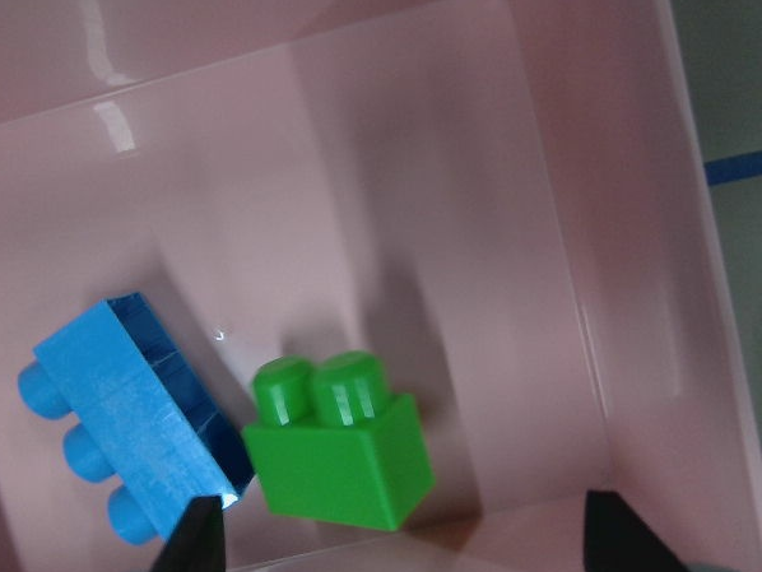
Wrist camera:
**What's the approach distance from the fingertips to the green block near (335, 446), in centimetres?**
Still 6.0 cm.

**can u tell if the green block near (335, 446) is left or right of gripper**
Confirmed: left.

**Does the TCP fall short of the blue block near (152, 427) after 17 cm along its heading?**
nope

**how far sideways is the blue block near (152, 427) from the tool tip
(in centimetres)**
For the blue block near (152, 427): 9.4 cm left.

